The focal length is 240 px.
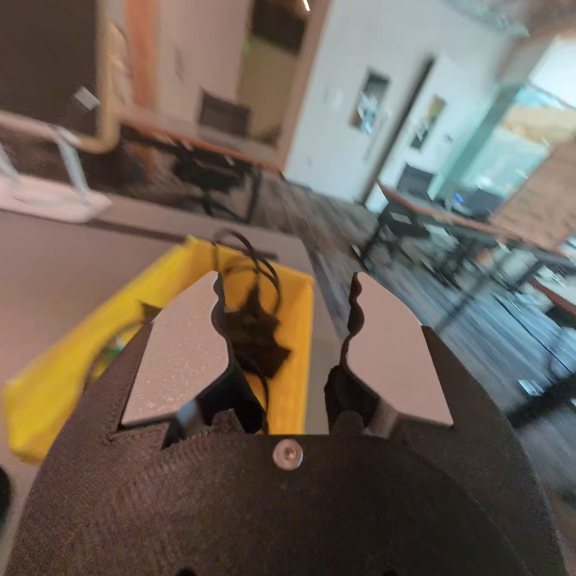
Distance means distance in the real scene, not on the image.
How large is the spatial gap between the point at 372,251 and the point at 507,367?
1.680m

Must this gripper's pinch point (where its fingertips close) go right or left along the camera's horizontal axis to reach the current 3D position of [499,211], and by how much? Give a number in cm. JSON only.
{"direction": "right", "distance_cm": 83.5}

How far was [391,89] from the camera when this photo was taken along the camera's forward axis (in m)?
3.933

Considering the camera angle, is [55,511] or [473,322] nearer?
[55,511]

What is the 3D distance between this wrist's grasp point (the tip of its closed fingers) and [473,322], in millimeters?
2749

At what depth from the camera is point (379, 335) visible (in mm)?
85

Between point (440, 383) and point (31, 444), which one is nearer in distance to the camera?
point (440, 383)

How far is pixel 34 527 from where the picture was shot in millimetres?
43

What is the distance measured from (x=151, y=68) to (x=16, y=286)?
266.2cm

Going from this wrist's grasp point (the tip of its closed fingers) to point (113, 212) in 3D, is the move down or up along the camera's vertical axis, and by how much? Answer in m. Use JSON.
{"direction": "up", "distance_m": 0.176}

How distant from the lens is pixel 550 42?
336.3cm

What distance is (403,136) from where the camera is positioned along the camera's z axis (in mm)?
4144

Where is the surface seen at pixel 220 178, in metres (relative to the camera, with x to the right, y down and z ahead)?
(-0.535, -0.866, 1.903)

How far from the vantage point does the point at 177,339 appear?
82 mm

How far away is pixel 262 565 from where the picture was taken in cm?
3.7

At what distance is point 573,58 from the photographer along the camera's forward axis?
3447mm

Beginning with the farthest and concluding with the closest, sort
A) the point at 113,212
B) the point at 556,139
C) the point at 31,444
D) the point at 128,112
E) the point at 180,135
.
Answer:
the point at 556,139, the point at 128,112, the point at 180,135, the point at 113,212, the point at 31,444

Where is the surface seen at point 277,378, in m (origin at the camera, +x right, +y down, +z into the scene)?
(-0.014, 0.122, 0.325)

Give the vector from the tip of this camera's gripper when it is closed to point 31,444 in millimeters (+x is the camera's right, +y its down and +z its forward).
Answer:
(-200, 130, 44)

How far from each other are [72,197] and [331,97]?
4.547m

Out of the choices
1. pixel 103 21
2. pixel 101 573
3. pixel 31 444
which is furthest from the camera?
pixel 103 21

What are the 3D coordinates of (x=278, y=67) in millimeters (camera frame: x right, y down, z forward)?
(-180, -4338, 4764)

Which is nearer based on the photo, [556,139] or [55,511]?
[55,511]

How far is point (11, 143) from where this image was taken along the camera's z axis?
2400mm

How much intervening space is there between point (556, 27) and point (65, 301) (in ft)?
20.095

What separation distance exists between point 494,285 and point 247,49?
5.967 m

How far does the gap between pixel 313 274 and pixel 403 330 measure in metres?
0.543
